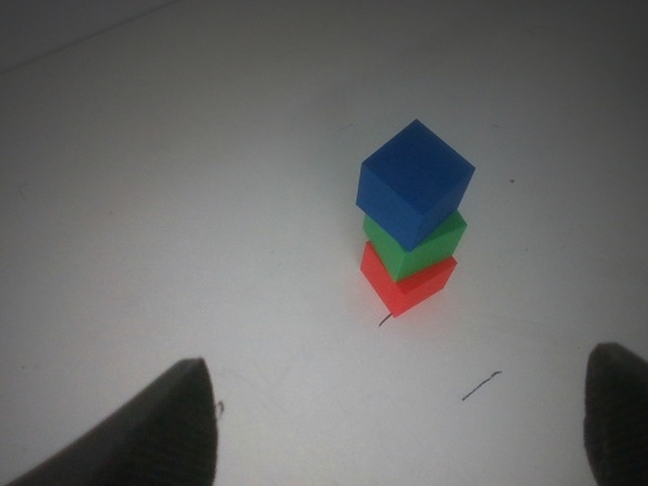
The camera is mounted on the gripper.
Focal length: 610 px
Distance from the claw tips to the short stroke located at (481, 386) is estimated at 14.0 inches.
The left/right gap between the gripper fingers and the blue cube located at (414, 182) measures 0.6 inches right.
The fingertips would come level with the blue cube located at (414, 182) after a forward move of 9.7 inches.
